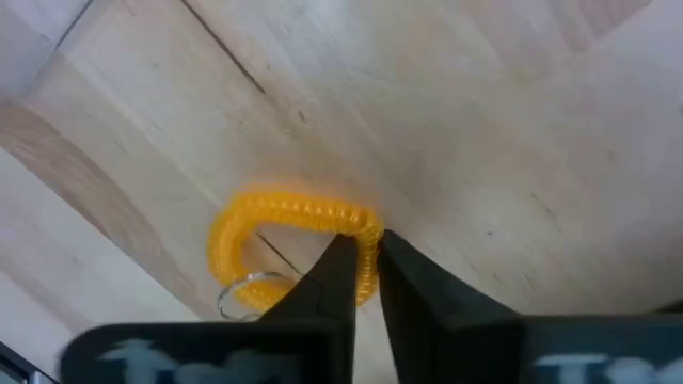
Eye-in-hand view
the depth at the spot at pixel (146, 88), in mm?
I'd estimate 94 mm.
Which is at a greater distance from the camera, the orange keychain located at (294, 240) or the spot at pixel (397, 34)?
It would be the orange keychain located at (294, 240).
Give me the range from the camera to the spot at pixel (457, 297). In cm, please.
Depth: 6.6 cm.
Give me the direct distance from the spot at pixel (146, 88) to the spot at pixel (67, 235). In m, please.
Approximately 0.067 m.
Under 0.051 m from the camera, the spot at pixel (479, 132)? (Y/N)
N
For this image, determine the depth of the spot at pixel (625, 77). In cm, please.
Somewhere near 8.0 cm.
